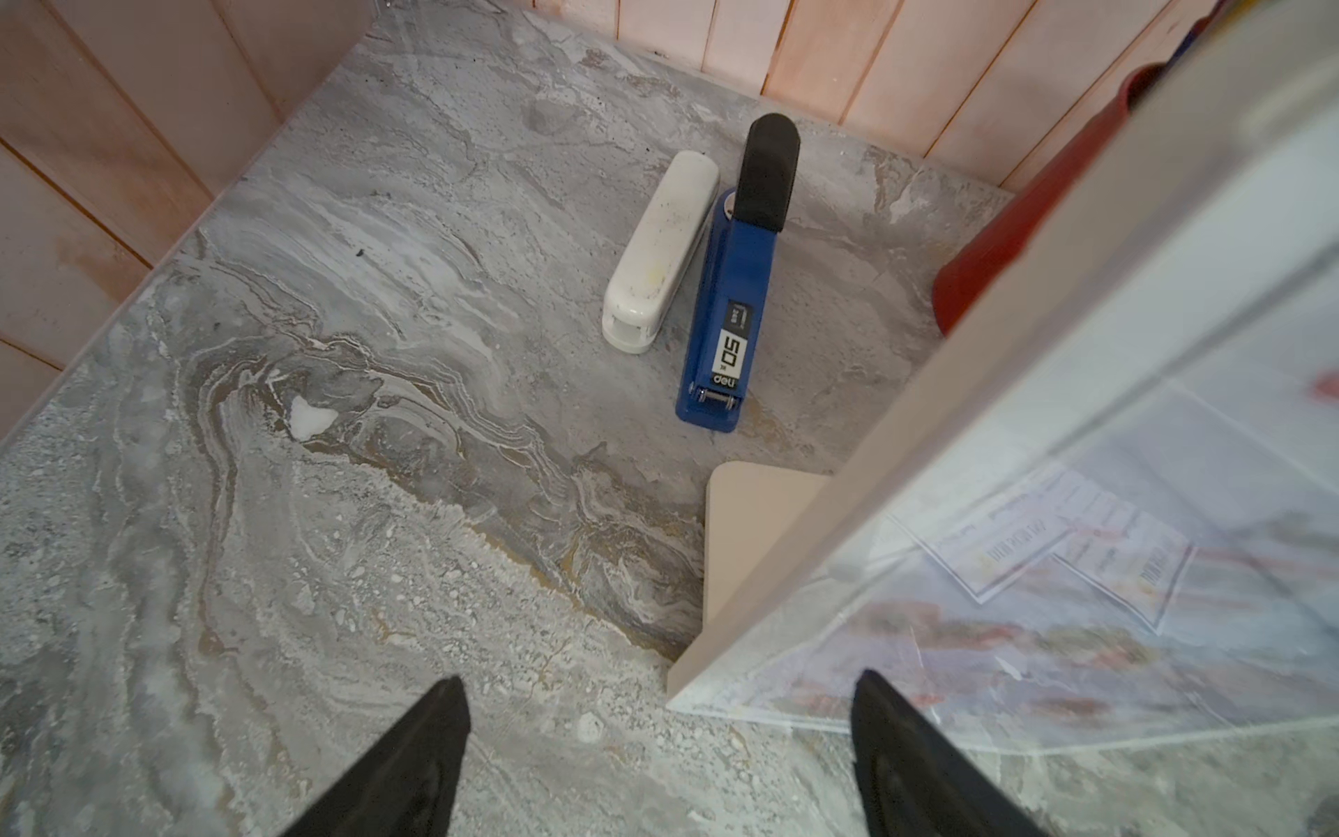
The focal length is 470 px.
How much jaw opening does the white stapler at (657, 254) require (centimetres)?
about 3.1 centimetres
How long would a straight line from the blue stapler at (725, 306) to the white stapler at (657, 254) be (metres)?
about 0.041 metres
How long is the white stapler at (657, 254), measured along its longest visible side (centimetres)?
about 10.9 centimetres
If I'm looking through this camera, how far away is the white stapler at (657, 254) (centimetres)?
about 22.7 centimetres
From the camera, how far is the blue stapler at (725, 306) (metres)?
about 0.219 metres
